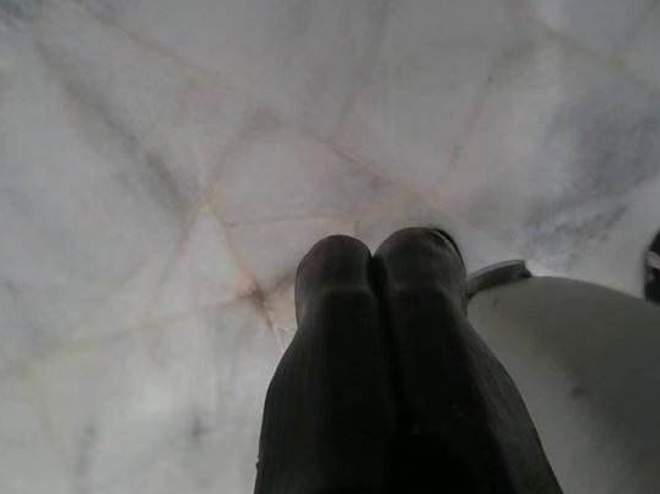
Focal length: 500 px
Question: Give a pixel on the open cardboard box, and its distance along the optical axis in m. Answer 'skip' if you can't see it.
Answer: skip

Question: Find the pale marble floor and give the pixel. Answer 'skip' if you can't see it.
Answer: <127, 191>

